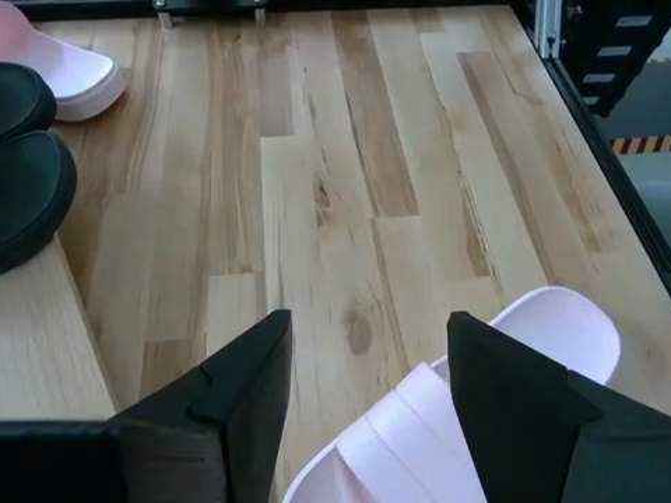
Give an estimate of the distance between the point at (227, 97) and the point at (628, 362). Report lengths in centimetres. ~42.8 cm.
Find the depth of the point at (446, 35). Report lengths in centimetres. ~53.8 cm.
Which has the larger distance to the camera, the point at (316, 447) or the point at (227, 97)? The point at (227, 97).
Tell me if the point at (487, 267) is nearer to the camera than 20 cm. (Y/N) N.
Is it more than 70 cm from the camera to the point at (413, 150)? (Y/N) N.
Give me the depth of the point at (628, 362). Report lengths in centimetres. ~33.2 cm.
Please tell me the depth of the point at (436, 228) as seen from the camera. Report lengths in centimetres. ~38.8 cm.
